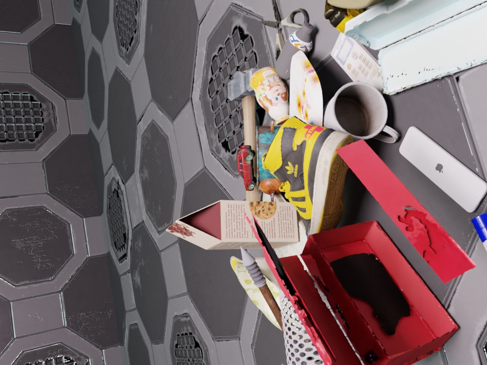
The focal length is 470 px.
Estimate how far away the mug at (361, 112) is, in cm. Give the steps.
Edge pixels: (326, 107), (398, 138)
Actual span across the view ≈ 11.8 cm
Span in the image = √((398 − 326)² + (138 − 107)²) = 78 px
Distance from the camera = focal length × actual span / span in the image = 470 × 11.8 / 78 = 71.1 cm
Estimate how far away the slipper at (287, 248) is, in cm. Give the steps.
Edge pixels: (278, 194), (293, 256)
Actual span across the view ≈ 12.2 cm
Span in the image = √((293 − 278)² + (256 − 194)²) = 64 px
Distance from the camera = focal length × actual span / span in the image = 470 × 12.2 / 64 = 89.6 cm
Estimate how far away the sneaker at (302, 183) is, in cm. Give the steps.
Edge pixels: (308, 123), (308, 235)
Actual span across the view ≈ 17.1 cm
Span in the image = 235 − 123 = 112 px
Distance from the camera = focal length × actual span / span in the image = 470 × 17.1 / 112 = 71.8 cm
